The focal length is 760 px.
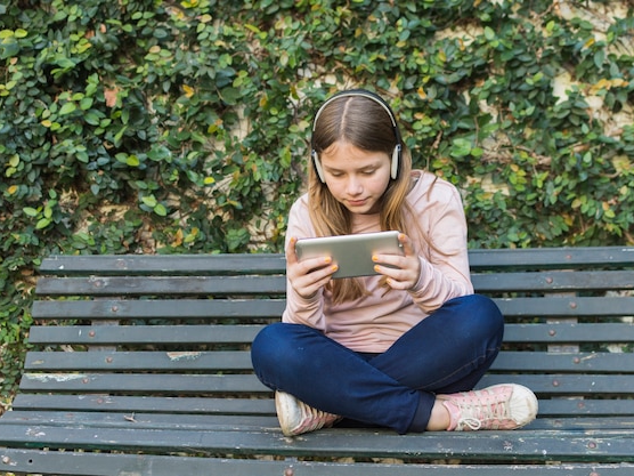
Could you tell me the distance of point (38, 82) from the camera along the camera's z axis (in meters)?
3.45

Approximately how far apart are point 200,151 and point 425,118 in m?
1.02

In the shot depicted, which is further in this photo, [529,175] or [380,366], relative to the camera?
[529,175]

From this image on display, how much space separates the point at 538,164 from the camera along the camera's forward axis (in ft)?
10.8

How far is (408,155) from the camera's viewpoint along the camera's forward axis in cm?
240

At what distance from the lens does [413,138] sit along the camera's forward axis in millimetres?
3288

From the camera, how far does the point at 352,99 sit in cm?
226

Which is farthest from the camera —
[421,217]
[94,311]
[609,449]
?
[94,311]

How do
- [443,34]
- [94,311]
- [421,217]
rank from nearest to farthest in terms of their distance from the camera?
[421,217] < [94,311] < [443,34]

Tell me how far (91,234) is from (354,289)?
1569 mm

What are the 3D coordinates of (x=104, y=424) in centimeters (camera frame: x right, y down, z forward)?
(-65, 56, 233)

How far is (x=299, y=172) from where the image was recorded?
3505 millimetres

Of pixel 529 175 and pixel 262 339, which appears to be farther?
pixel 529 175

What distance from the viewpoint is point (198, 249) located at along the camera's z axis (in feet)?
11.4

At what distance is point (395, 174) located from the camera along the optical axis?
228 cm

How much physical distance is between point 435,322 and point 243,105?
66.7 inches

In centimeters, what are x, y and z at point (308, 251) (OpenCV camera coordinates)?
(-2, 4, 215)

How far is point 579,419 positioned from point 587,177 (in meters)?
1.15

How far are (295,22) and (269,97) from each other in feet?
1.21

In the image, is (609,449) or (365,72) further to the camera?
(365,72)

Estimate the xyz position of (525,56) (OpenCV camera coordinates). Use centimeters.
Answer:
(88, -77, 323)

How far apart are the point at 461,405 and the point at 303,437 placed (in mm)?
464

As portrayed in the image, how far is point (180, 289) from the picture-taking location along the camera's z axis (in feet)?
9.45
